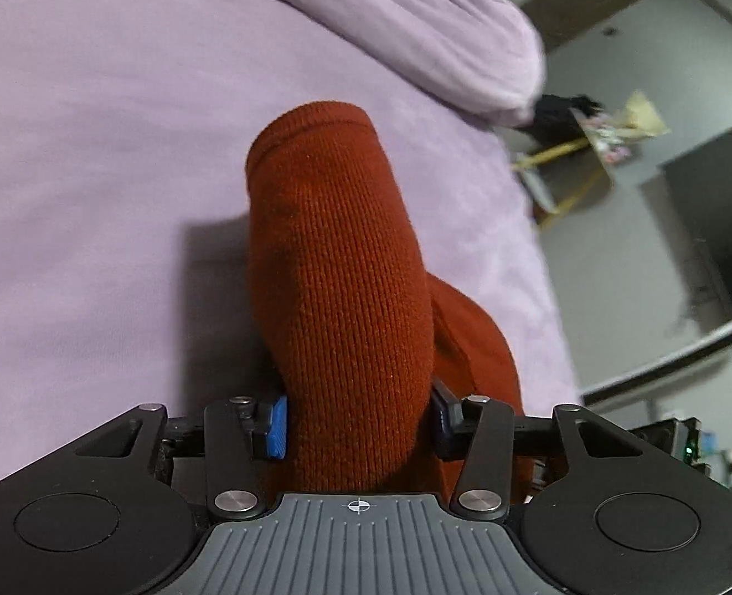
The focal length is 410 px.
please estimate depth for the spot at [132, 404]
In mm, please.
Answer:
Somewhere near 165 mm.
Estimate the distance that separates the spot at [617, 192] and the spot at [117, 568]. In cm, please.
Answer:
Around 242.0 cm, point to point.
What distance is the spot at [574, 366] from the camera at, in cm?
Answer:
Close to 184.3 cm.
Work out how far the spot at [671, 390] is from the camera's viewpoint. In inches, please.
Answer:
It's about 52.9 in away.
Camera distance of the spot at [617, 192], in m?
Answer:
That's 1.914 m.
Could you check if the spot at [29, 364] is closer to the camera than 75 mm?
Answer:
No.
